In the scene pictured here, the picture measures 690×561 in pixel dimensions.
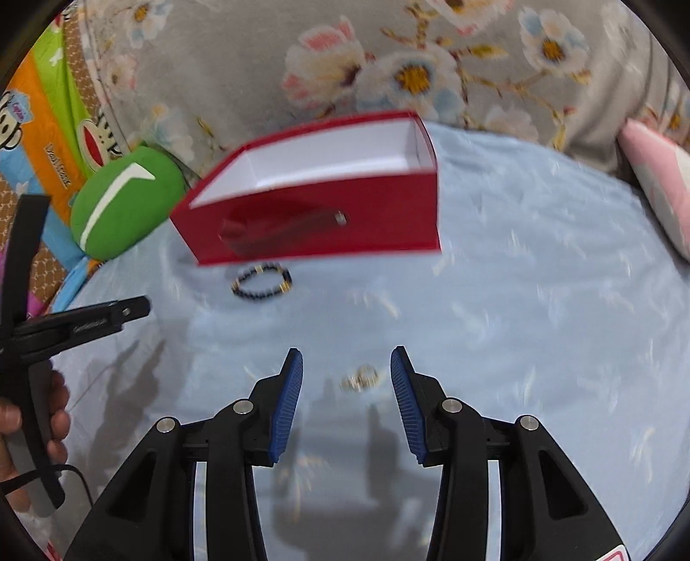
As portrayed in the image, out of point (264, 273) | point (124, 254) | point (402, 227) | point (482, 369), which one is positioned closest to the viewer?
point (482, 369)

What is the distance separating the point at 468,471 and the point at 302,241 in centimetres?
26.8

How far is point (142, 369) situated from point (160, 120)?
0.610 m

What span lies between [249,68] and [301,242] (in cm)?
43.2

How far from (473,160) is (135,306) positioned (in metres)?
0.486

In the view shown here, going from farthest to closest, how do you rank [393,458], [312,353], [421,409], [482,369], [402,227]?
[402,227]
[312,353]
[482,369]
[393,458]
[421,409]

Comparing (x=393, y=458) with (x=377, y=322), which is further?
(x=377, y=322)

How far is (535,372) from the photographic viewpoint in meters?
0.152

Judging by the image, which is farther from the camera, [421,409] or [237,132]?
[237,132]

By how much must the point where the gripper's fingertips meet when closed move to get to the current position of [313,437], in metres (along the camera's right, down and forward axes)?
(-0.023, 0.059, 0.025)

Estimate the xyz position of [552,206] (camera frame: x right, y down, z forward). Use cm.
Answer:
(30.6, -12.4, 29.6)

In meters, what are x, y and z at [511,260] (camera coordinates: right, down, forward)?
(0.169, -0.030, 0.238)

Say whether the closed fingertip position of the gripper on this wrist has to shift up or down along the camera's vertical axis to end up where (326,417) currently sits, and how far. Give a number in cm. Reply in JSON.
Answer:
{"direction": "down", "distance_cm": 4.8}

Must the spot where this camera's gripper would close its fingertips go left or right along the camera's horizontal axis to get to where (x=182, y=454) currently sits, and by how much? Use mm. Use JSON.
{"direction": "left", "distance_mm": 50}

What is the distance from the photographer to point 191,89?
1.299ft

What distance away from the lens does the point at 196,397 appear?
0.187 metres

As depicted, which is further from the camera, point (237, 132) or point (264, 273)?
point (237, 132)

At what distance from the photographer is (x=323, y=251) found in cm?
29.5

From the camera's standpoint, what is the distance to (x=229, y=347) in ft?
0.728

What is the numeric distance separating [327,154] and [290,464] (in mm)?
459

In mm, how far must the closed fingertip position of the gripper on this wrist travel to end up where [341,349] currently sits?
75

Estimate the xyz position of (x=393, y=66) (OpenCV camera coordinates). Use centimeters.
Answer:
(8.8, -41.5, 36.3)

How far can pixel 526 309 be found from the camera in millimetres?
193

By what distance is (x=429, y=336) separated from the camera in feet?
0.645

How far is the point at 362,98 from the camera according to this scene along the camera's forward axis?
0.434m

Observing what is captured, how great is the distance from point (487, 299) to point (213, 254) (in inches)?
12.86

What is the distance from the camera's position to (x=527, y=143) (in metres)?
0.398
